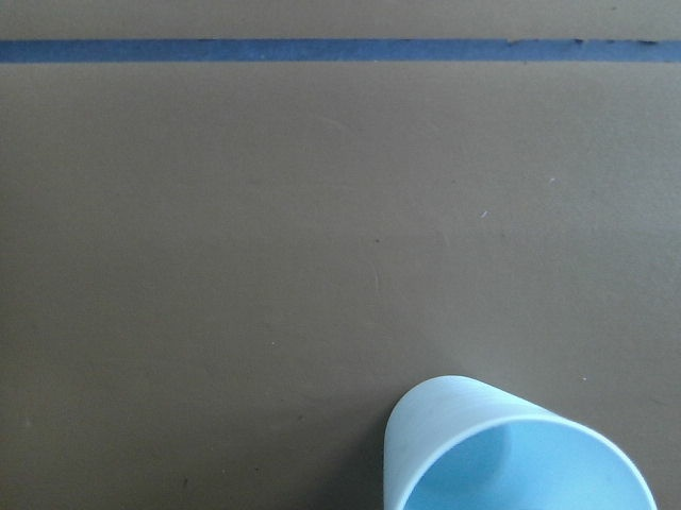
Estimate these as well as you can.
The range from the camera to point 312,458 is 8.5 inches.
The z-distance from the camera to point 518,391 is 8.6 inches.
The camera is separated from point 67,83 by 8.3 inches.
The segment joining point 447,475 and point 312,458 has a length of 2.3 inches.
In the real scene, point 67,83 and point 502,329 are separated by 8.5 inches, point to point.
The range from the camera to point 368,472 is 8.5 inches.
